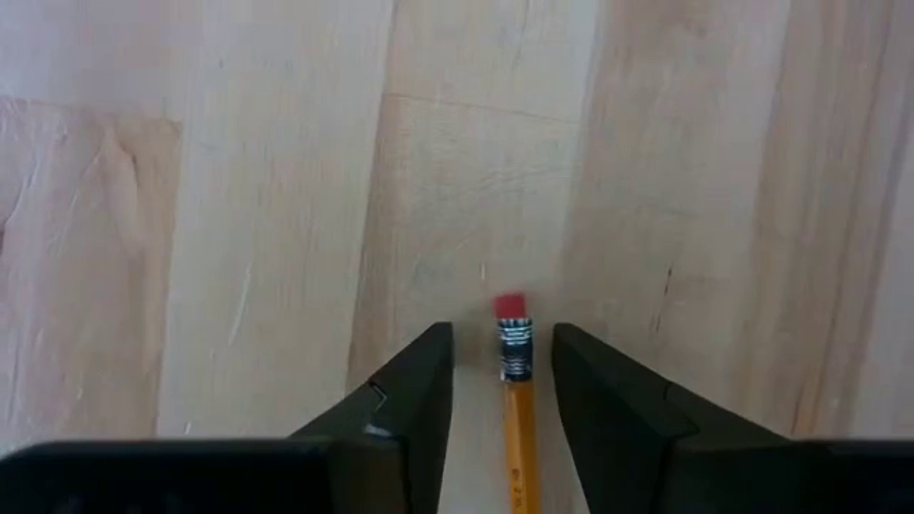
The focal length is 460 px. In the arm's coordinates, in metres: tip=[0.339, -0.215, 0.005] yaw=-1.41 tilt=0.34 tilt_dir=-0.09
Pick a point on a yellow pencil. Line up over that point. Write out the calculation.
Yellow pencil: pixel (517, 416)
Where the gripper would land: (503, 342)
Gap right in the image ≈ 0.002 m
Gap up in the image ≈ -0.018 m
Image right, in the arm's axes = (cos(yaw), sin(yaw)) = (cos(-1.41), sin(-1.41)) = (0.160, -0.987)
Image up, in the arm's axes = (-sin(yaw), cos(yaw)) = (0.987, 0.160)
Move = gap right * image right + gap up * image up = 0.002 * (0.160, -0.987) + (-0.018) * (0.987, 0.160) = (-0.017, -0.005) m
Goal = tip + move = (0.339, -0.215) + (-0.017, -0.005) = (0.322, -0.220) m
Distance to move = sqrt((-0.017)^2 + (-0.005)^2) = 0.018 m
Lined up before the move (within 0.02 m)? 0.018 < 0.02, so yes
